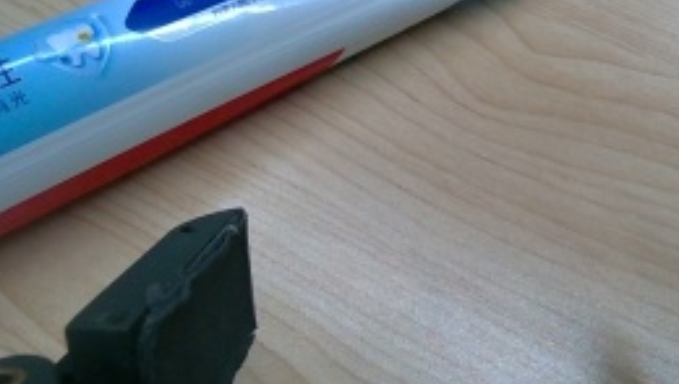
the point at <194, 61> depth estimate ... 5.5 in
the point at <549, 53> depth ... 6.3 in
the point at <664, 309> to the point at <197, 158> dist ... 4.7 in
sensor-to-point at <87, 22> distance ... 5.4 in
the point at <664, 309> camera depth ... 4.6 in
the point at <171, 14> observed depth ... 5.5 in
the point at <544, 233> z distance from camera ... 5.1 in
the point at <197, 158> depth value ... 6.1 in
